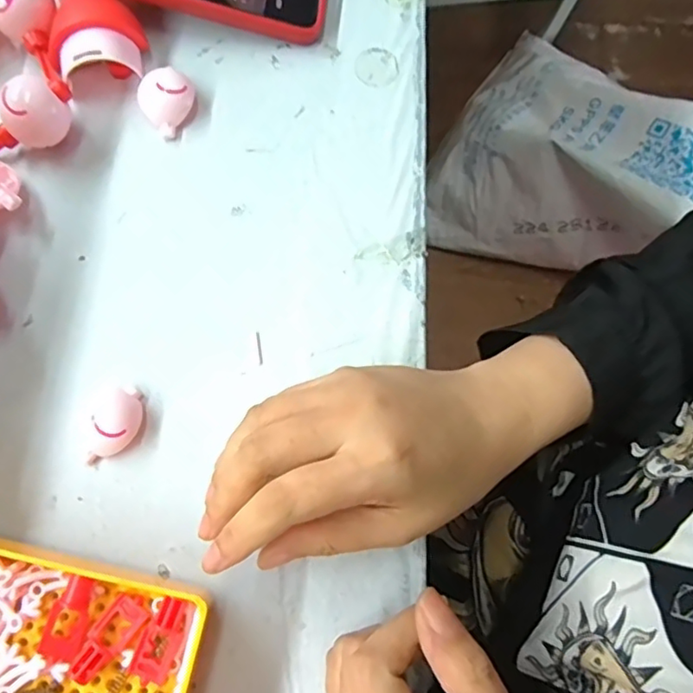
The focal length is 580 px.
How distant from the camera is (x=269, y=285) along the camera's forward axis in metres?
0.304

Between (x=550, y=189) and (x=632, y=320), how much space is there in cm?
75.9

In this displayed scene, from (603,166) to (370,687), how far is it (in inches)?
34.29

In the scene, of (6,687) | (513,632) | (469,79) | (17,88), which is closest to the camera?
(6,687)

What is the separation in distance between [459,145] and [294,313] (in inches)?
34.29

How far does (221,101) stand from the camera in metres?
0.328

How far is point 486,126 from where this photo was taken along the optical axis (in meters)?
1.042

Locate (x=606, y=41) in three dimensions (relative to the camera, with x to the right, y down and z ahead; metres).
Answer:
(0.528, -0.625, 1.285)

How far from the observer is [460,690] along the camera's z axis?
0.202 m

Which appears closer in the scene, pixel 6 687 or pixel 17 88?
pixel 6 687

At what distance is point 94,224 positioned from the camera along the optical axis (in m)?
0.303

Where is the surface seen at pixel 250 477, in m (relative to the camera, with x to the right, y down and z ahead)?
(-0.038, 0.051, 0.220)

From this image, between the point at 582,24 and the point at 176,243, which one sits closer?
the point at 176,243

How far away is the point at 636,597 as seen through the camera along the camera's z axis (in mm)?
240

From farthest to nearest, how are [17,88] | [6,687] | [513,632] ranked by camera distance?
1. [513,632]
2. [17,88]
3. [6,687]

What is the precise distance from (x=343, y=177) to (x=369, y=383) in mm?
138

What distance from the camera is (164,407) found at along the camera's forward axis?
282 mm

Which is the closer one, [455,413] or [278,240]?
[455,413]

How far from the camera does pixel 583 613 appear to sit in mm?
265

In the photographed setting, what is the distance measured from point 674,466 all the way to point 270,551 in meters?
0.176

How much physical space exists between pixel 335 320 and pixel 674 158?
2.752 feet

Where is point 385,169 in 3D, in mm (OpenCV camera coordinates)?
(20, -97, 329)

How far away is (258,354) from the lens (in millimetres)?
294
